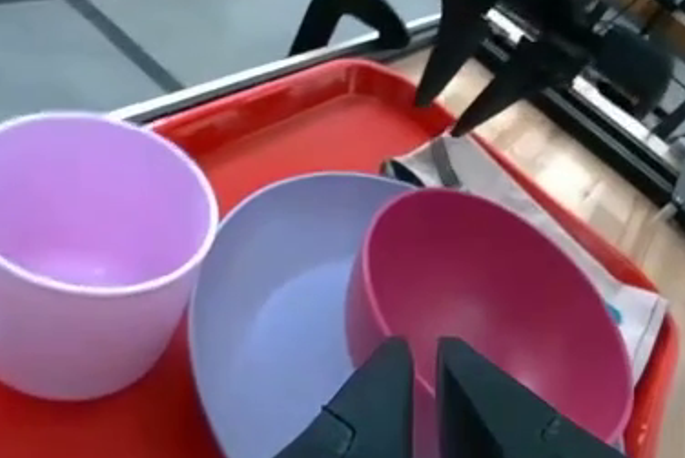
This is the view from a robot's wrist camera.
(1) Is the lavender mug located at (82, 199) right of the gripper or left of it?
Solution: left
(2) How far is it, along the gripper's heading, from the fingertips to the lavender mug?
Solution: 150 mm
